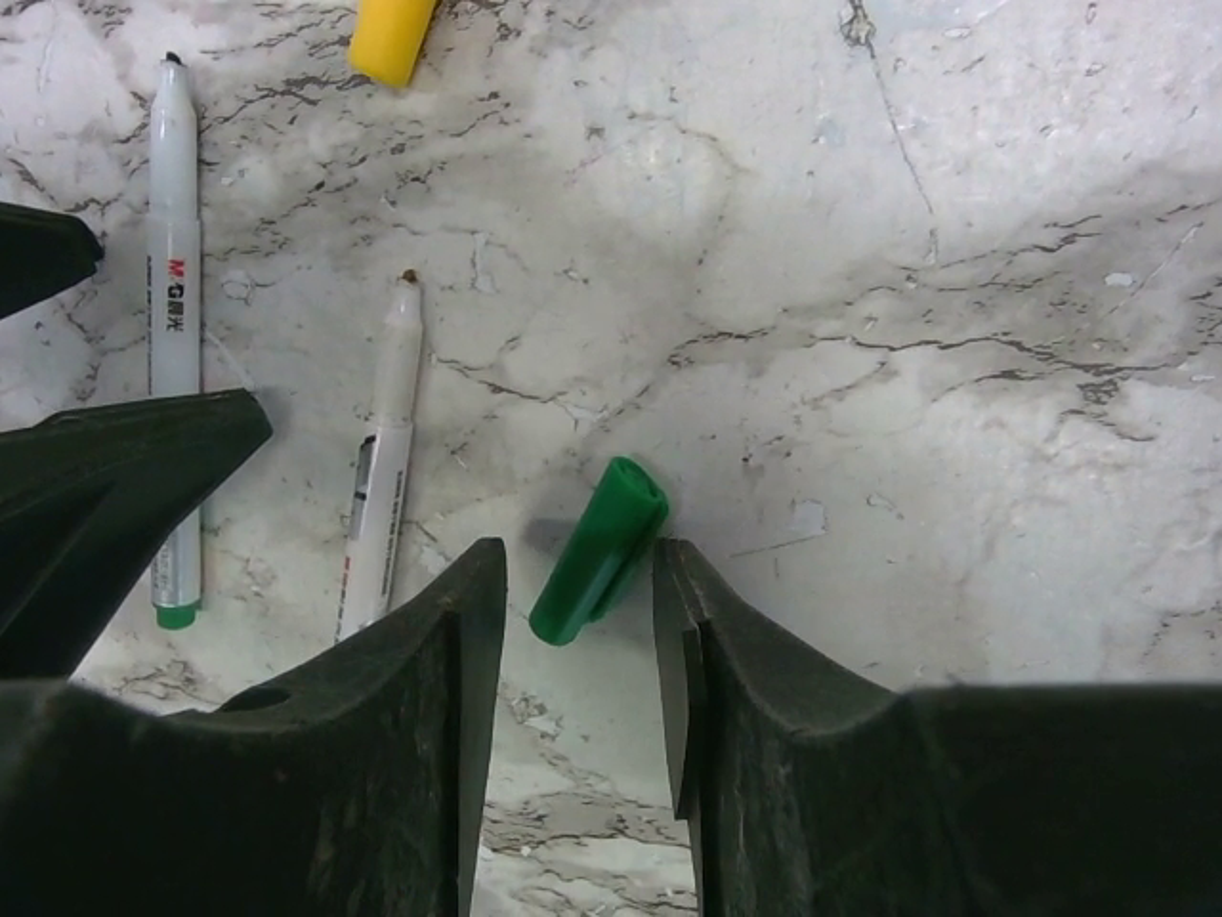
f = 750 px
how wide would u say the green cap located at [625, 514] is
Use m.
0.014
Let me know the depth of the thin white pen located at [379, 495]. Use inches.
6.2
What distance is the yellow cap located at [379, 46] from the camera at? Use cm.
13.0
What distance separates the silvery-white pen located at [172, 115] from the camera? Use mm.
153
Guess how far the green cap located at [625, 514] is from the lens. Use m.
0.143
